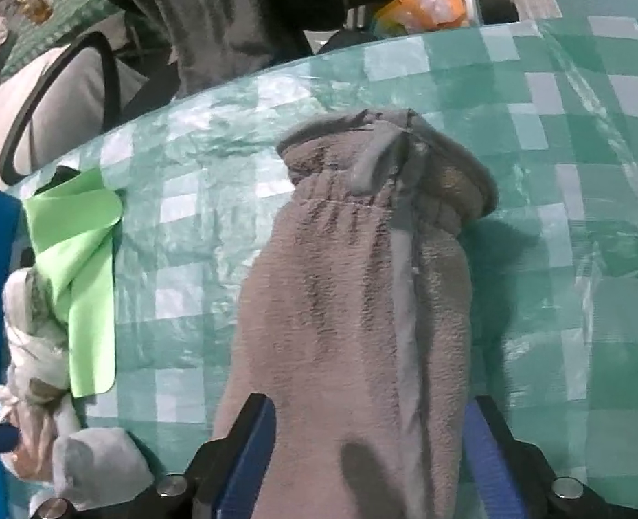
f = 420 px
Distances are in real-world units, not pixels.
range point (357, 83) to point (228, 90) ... 9.1 cm
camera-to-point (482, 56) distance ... 20.8 cm
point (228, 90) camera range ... 26.7 cm
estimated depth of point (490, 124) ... 19.6 cm
